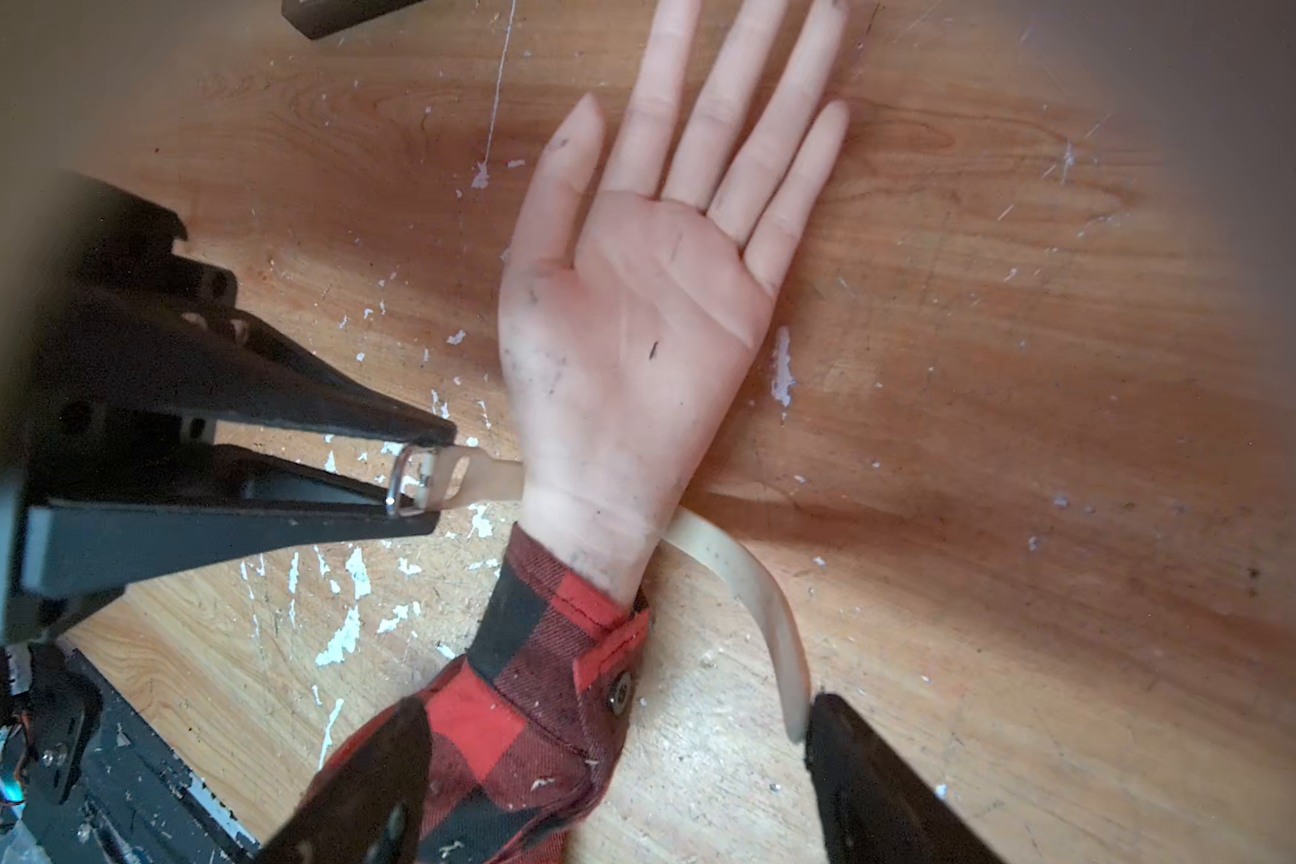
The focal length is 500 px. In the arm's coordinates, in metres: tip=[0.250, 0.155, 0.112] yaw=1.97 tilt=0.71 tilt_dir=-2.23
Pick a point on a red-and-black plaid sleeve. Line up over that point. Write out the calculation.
Red-and-black plaid sleeve: pixel (526, 704)
Spot straight below the gripper: (727, 623)
Offset right in the picture ≈ -0.049 m
Offset up in the picture ≈ -0.015 m
Picture right, in the arm's axes = (cos(yaw), sin(yaw)) = (cos(1.97), sin(1.97)) = (-0.389, 0.921)
Picture up, in the arm's axes = (-sin(yaw), cos(yaw)) = (-0.921, -0.389)
Move = offset right * picture right + offset up * picture up = -0.049 * (-0.389, 0.921) + (-0.015) * (-0.921, -0.389) = (0.033, -0.039) m
Goal = tip + move = (0.250, 0.155) + (0.033, -0.039) = (0.283, 0.116) m
Distance to move = sqrt(0.033^2 + (-0.039)^2) = 0.051 m
Lined up already (within 0.02 m)? 0.051 >= 0.02, so no
